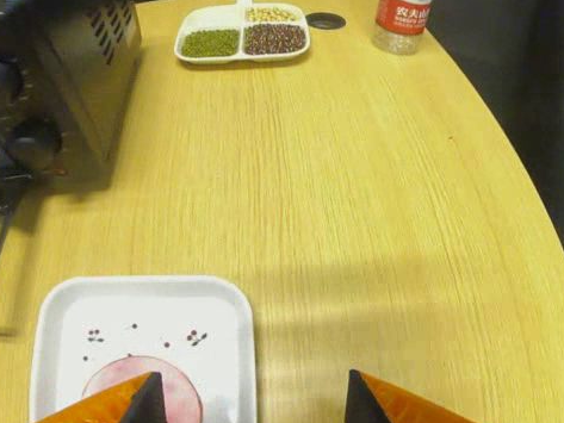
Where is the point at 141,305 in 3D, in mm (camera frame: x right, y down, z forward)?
(-95, 73, 240)

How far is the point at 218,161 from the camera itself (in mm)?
321

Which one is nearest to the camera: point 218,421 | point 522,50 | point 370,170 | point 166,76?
point 218,421

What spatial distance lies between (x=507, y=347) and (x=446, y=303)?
59 mm

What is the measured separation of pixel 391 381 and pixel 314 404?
4.9 centimetres

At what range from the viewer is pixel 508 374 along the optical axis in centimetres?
19.7

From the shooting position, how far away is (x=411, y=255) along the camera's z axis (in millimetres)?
263

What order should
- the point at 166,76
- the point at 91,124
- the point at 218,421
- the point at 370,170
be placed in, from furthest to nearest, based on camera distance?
the point at 166,76
the point at 370,170
the point at 91,124
the point at 218,421

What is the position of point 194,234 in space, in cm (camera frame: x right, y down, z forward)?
(-6.4, 1.9, 27.8)

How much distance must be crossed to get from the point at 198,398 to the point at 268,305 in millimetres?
82

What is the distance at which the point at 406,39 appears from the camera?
399 millimetres

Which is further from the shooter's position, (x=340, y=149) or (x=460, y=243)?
(x=340, y=149)

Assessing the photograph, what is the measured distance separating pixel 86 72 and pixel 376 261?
0.26m

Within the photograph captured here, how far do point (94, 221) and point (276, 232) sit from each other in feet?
0.49

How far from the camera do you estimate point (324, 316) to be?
23.5 centimetres

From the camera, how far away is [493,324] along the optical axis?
222mm

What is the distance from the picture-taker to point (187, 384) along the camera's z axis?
202mm

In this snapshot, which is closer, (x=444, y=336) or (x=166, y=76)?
(x=444, y=336)

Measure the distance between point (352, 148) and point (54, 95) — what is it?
24.3cm

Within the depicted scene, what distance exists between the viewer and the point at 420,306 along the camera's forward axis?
23.6 centimetres

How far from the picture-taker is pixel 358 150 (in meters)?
0.33

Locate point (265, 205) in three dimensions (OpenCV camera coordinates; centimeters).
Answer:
(-1.3, -0.5, 29.3)

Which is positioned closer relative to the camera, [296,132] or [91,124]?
[91,124]
